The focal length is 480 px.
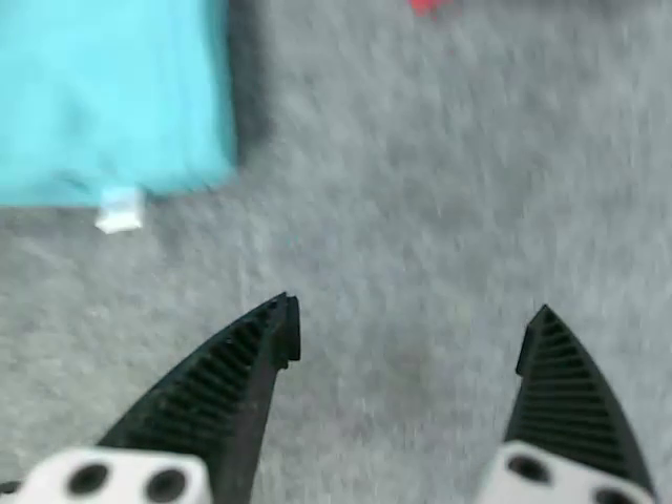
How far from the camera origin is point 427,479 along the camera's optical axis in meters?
0.229

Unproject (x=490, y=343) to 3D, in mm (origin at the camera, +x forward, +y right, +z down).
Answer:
(220, 74, 45)

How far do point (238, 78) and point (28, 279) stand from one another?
0.369 feet

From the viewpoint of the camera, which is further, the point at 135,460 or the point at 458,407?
the point at 458,407

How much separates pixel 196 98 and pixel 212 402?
10.0 cm

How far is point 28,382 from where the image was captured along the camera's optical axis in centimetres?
19.3

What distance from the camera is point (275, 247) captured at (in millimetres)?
197

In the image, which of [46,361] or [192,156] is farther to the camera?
[46,361]

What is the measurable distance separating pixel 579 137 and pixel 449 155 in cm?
6.0

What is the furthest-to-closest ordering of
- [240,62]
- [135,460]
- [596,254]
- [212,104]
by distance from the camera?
[596,254] > [240,62] > [212,104] > [135,460]

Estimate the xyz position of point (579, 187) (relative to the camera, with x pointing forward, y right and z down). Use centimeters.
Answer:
(21.4, 11.1, -2.6)

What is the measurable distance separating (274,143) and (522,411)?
0.135 m

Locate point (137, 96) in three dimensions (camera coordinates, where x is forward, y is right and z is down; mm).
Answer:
(154, -62, -48)

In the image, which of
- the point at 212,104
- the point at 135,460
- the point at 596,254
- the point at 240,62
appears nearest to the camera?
the point at 135,460

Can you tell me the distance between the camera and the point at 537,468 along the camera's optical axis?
0.245 ft

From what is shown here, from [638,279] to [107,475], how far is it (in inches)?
9.42

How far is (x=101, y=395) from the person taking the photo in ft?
0.647

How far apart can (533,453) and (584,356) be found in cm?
3.6

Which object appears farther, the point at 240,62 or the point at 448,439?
the point at 448,439

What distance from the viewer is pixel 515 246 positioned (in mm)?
214

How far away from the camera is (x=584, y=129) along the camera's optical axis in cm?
20.9

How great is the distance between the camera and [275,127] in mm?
188

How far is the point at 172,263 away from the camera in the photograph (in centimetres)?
19.1
